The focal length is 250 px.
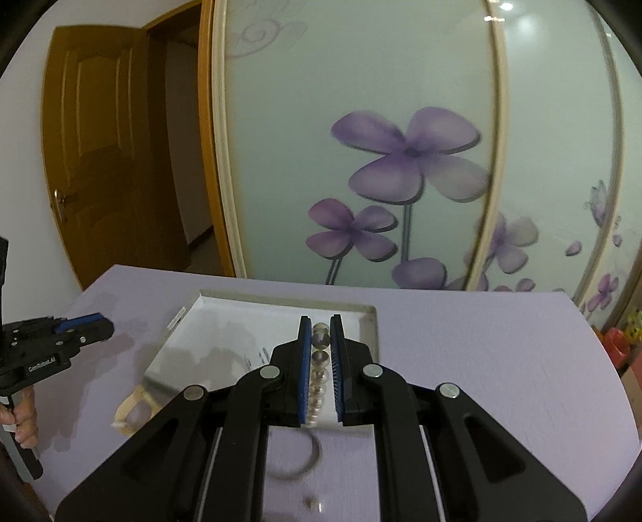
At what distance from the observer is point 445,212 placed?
664mm

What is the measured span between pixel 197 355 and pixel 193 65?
2567 millimetres

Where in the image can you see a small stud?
[311, 502]

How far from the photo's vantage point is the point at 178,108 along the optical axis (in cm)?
154.4

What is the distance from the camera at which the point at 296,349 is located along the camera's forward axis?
0.092m

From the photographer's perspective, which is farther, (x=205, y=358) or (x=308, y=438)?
(x=205, y=358)

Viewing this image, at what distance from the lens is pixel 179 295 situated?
1.378 ft

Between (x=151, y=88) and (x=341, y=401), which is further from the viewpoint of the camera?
(x=151, y=88)

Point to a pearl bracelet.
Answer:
(318, 373)

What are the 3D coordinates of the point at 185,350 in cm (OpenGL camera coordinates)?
(-19.6, -12.9, -30.5)

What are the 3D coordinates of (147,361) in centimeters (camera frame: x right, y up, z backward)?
(-25.5, -14.9, -27.8)

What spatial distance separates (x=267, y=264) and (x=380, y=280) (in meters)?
0.391

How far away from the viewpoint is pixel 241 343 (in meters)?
0.323

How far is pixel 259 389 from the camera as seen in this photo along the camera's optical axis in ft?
0.218

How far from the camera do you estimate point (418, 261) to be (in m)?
0.757

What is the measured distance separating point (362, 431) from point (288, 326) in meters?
0.186

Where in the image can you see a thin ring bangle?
(297, 454)

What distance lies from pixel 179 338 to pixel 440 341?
0.389m

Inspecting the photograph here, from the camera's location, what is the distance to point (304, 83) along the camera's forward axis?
0.537 meters

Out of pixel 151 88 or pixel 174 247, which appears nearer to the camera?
pixel 151 88
